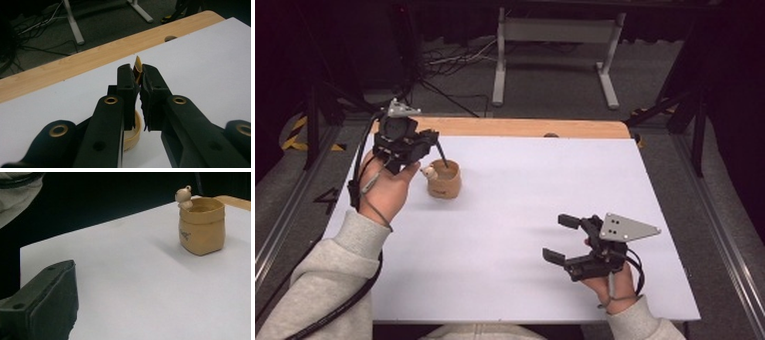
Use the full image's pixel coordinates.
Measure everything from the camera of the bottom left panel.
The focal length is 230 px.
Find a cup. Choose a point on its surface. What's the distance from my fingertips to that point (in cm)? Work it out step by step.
Where the fingertips would meet: pixel (165, 269), depth: about 11.2 cm
Cup: pixel (202, 227), depth: about 36.1 cm
Ahead = object depth - fingertip depth = 36.1 - 11.2 = 24.9 cm
Right of the fingertips: about 7.9 cm
Down from the fingertips: about -5.2 cm
Straight-line distance = sqrt(ahead^2 + right^2 + down^2) = sqrt(24.9^2 + 7.9^2 + (-5.2)^2) = 26.6 cm
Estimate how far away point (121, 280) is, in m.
0.357
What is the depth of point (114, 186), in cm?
113.4
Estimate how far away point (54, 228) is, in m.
1.203
